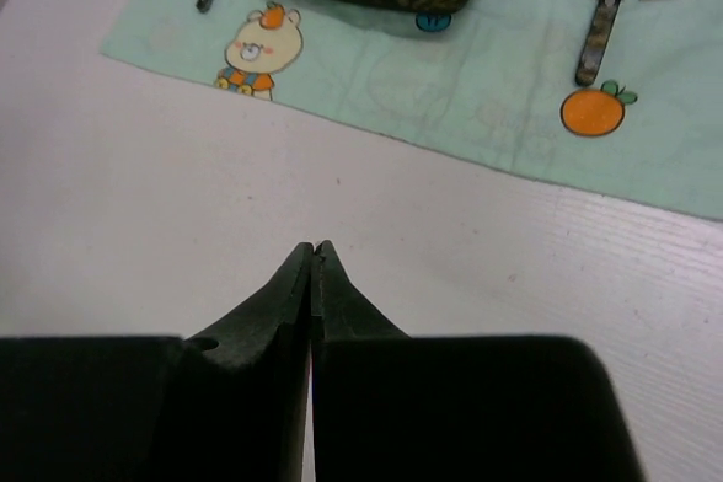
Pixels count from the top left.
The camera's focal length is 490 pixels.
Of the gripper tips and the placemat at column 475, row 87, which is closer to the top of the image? The placemat at column 475, row 87
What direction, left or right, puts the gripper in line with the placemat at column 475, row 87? Right
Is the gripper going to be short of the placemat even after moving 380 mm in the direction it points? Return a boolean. False
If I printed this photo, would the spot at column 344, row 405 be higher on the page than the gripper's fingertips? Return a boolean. False
